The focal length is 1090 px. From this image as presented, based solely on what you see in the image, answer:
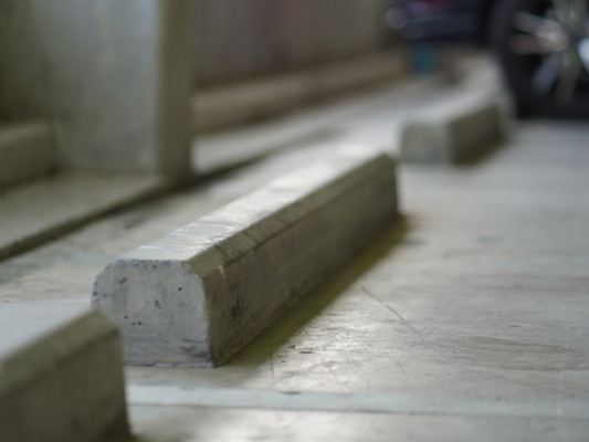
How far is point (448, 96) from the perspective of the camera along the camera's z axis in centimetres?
1024

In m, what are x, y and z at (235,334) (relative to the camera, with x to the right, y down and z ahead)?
(-0.14, 0.26, 2.55)

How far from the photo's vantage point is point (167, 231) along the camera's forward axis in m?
3.96

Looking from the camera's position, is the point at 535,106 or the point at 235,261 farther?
the point at 535,106

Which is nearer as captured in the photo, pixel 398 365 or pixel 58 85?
pixel 398 365

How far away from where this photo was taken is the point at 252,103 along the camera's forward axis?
8189mm

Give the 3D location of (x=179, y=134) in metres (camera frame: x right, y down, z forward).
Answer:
(-0.54, -0.41, 5.13)

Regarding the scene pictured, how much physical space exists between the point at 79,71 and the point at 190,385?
2.93 m

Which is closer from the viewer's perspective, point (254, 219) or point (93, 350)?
point (93, 350)

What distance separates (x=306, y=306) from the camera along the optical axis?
2967 mm

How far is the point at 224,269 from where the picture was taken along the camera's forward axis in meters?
2.49

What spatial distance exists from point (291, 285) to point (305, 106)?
672 cm

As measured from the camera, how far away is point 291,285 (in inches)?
117

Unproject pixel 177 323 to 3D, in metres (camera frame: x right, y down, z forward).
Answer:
(-0.26, 0.22, 2.38)

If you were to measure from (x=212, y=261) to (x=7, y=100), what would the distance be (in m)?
2.84

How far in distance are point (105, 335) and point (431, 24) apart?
6216mm

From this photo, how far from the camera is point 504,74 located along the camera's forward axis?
759 cm

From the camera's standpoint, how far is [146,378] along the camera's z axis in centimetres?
233

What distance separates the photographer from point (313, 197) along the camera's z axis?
3291mm

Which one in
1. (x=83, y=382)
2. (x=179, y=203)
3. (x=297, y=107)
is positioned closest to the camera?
(x=83, y=382)

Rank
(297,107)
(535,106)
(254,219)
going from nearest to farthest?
(254,219), (535,106), (297,107)

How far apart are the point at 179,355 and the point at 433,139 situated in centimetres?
352

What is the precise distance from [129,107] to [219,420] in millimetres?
3036
